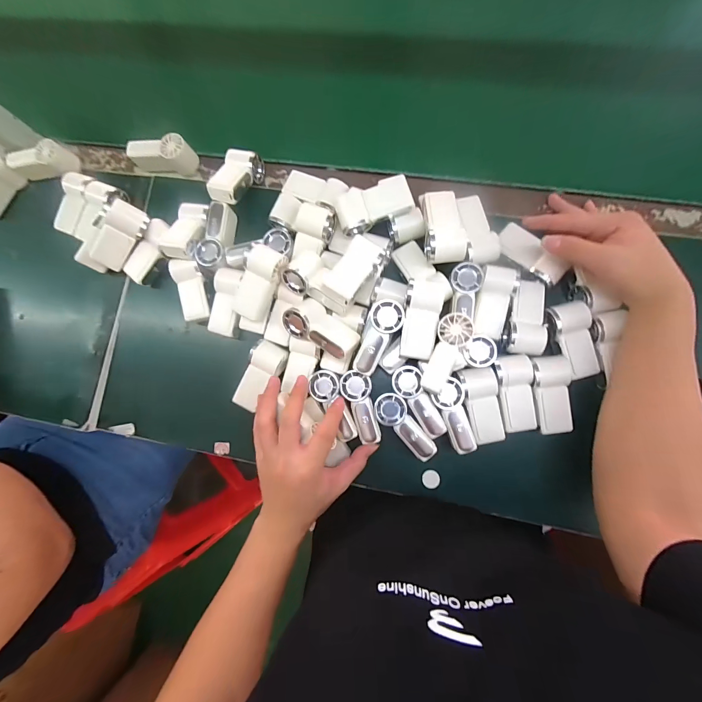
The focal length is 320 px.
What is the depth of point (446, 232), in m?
0.378
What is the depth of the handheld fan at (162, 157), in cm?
47.6
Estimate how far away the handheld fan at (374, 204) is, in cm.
41.1
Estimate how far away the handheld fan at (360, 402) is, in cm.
40.6
